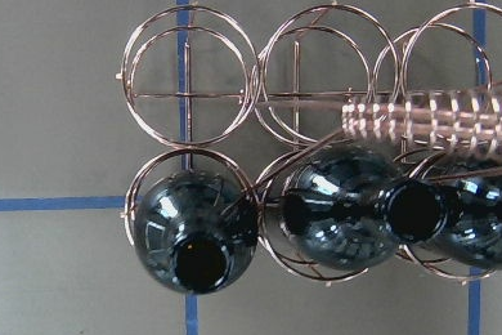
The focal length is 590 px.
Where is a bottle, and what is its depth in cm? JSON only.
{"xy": [195, 223], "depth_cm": 25.7}
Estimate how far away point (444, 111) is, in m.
0.169
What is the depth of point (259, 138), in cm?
48.7
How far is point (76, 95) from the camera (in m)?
0.482
